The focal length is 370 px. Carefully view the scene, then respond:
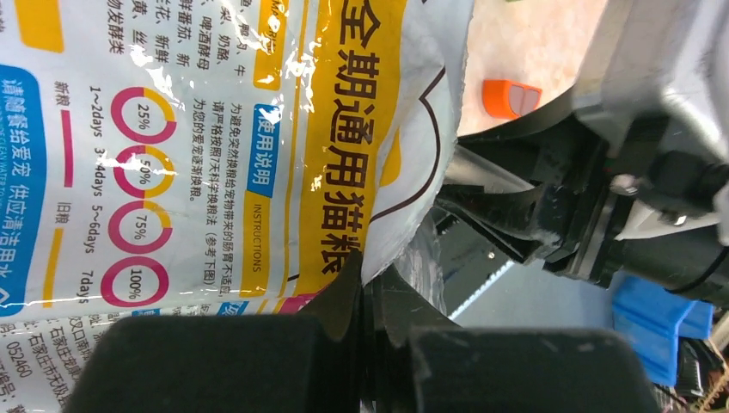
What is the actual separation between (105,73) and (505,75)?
1.336ft

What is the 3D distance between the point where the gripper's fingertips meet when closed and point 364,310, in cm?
6.0

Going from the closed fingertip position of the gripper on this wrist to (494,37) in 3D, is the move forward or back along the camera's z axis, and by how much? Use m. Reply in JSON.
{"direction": "forward", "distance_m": 0.248}

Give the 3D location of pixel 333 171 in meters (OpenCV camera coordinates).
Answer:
(-0.012, -0.012, 0.126)

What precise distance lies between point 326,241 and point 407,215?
3.8 cm

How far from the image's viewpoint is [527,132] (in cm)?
17.7

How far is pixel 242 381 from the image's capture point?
3.0cm

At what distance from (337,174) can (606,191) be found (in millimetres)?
95

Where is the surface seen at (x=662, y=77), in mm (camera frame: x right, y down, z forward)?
(59, -26, 74)

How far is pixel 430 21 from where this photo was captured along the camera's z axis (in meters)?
0.12

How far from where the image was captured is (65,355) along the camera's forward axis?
11.5 cm

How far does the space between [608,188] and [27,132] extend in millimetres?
181

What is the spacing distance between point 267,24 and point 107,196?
7.2cm

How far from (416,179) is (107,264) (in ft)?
0.33

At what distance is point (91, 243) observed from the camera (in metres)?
0.11

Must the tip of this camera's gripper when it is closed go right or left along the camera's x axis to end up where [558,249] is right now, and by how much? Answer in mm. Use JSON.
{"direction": "right", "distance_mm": 70}

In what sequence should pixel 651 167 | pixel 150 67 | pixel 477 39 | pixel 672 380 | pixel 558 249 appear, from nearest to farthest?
pixel 651 167
pixel 150 67
pixel 558 249
pixel 477 39
pixel 672 380

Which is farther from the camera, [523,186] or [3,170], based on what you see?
[523,186]

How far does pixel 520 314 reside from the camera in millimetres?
577

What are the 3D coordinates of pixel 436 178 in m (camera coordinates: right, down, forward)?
(0.019, -0.008, 0.108)

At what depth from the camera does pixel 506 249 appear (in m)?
0.22

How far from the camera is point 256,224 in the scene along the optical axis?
128 mm

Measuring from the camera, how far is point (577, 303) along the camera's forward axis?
66.9 cm

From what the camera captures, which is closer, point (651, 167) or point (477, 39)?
point (651, 167)

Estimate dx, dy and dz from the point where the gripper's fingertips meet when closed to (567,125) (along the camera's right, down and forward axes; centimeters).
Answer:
(8.1, -5.3, 0.2)

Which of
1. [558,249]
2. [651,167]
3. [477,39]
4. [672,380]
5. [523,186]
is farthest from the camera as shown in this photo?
[672,380]

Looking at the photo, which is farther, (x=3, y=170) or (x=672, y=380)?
(x=672, y=380)
